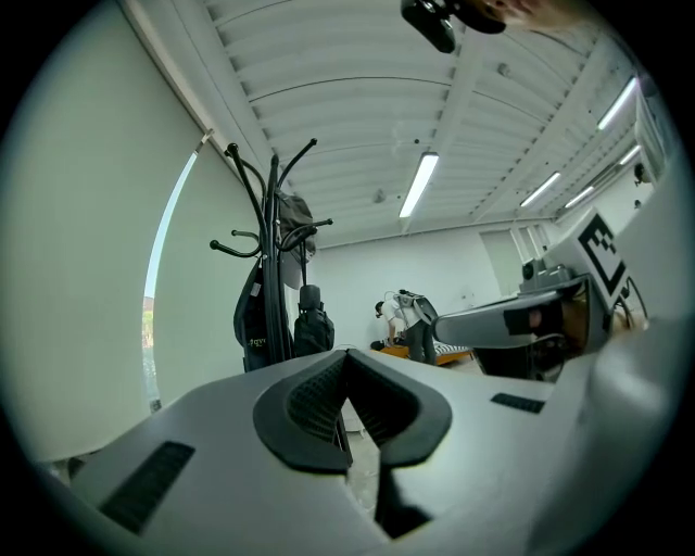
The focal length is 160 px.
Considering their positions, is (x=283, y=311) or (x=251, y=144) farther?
(x=251, y=144)

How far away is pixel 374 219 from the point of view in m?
3.01

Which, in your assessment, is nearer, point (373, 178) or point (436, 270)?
point (373, 178)

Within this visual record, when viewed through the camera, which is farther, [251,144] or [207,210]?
[251,144]

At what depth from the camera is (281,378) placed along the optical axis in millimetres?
69

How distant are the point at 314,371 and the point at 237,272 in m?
1.41

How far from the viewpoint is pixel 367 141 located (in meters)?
1.46

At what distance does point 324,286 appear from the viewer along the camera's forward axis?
328.2cm

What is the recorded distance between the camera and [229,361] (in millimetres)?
887

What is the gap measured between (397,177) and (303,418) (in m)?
2.53

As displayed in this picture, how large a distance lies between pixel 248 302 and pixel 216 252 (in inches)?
37.47

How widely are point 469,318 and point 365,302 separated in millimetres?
3107

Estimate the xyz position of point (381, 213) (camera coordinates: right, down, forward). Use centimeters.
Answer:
(63.4, -112.9, 283.1)

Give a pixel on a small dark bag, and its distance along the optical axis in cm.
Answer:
(314, 330), 27.1 cm

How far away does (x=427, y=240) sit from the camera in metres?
3.38

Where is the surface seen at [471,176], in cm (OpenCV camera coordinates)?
(200.8, -159.4, 201.4)

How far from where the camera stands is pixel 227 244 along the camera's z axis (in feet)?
3.58

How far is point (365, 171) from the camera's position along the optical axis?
185.5cm
